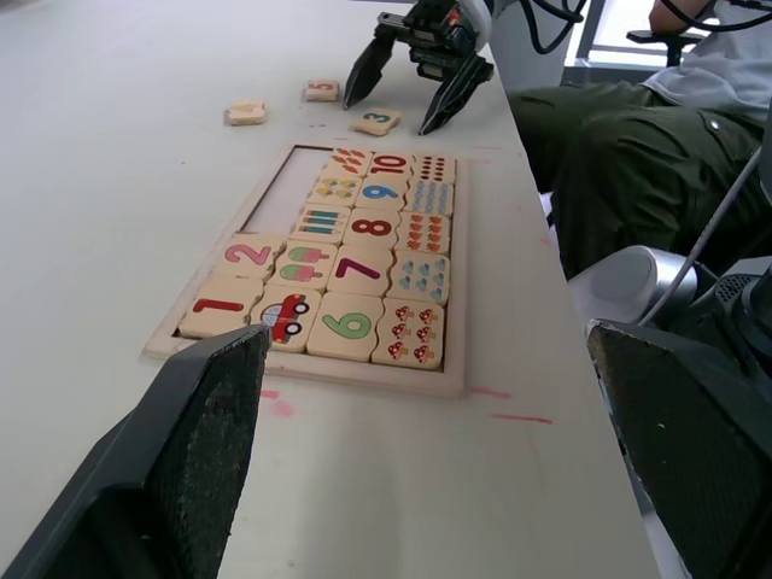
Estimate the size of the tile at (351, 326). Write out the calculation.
Physical size ≈ 2.6 cm
Edges: (316, 322), (375, 330)
Apparent size = √((375 - 316)² + (330 - 322)²) = 60 px
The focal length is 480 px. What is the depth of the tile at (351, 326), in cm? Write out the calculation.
Distance from the camera = focal length × physical size / apparent size = 480 × 2.6 / 60 = 20.8 cm
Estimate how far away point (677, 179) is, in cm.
66.2
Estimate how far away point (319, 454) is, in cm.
16.4
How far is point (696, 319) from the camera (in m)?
0.354
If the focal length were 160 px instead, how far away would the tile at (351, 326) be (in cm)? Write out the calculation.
Distance from the camera = focal length × physical size / apparent size = 160 × 2.6 / 60 = 6.9 cm
